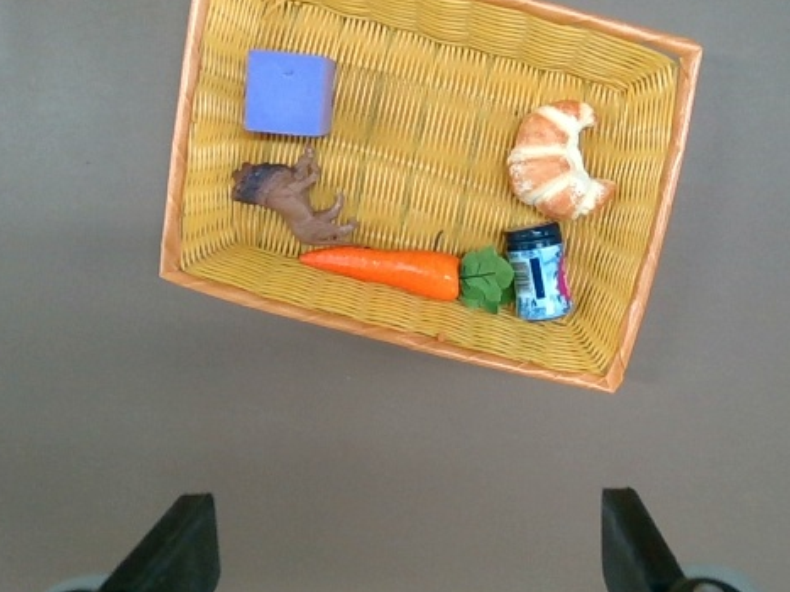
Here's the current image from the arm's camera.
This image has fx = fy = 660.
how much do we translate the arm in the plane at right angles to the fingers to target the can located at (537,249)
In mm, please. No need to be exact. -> right: 81mm and up: 26mm
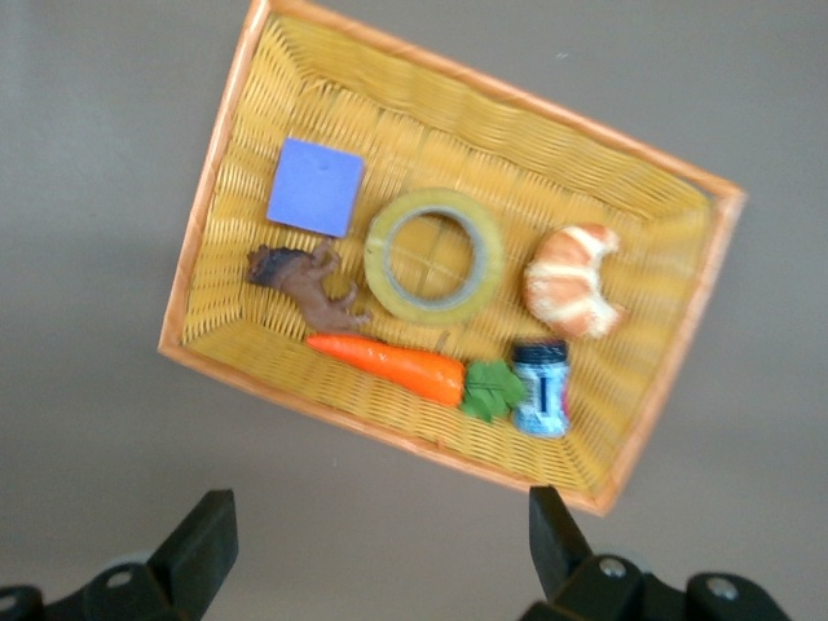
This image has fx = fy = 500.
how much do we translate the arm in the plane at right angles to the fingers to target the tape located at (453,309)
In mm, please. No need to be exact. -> right: 43mm and up: 32mm
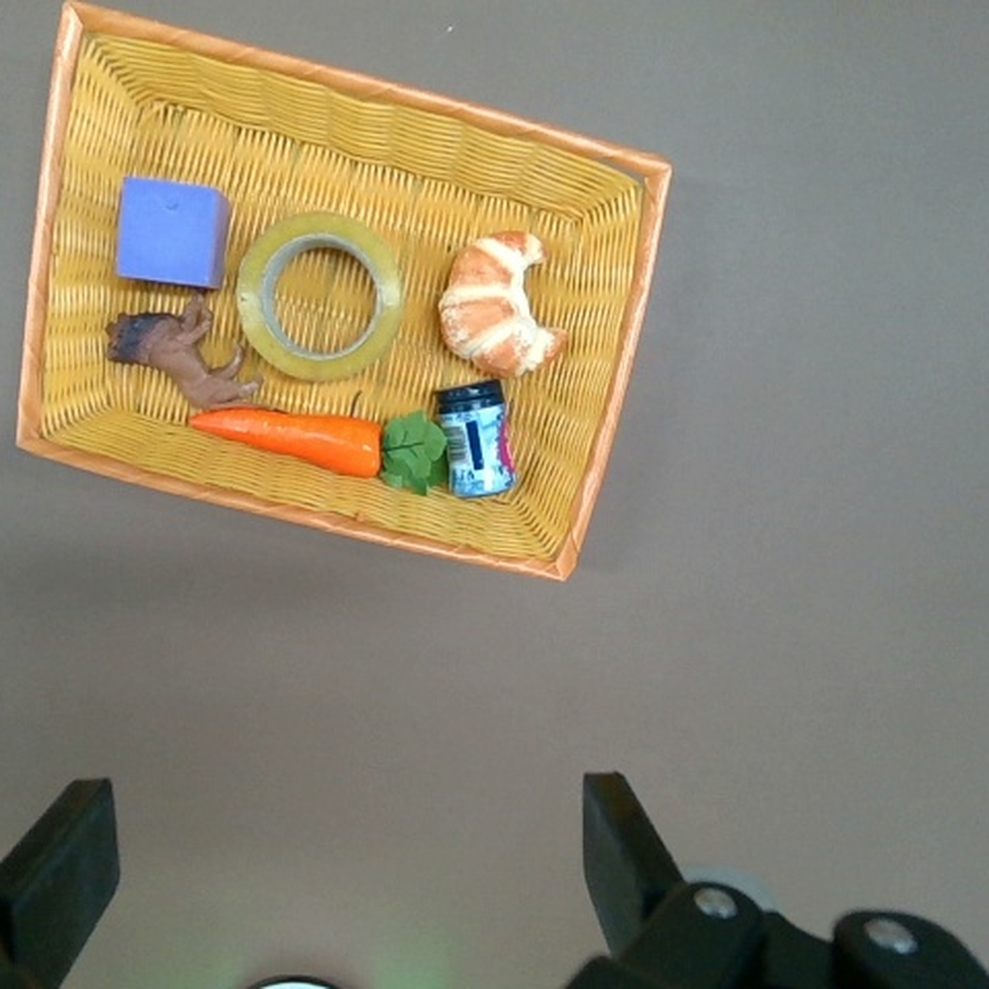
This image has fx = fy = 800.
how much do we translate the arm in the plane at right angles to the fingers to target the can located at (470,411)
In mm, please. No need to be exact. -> right: 60mm and up: 74mm
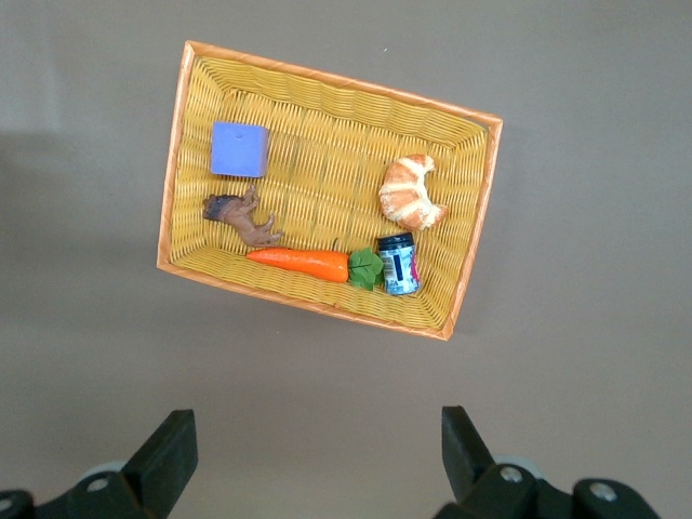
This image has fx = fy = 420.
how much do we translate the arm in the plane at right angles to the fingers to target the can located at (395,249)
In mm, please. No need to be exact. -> right: 75mm and up: 31mm
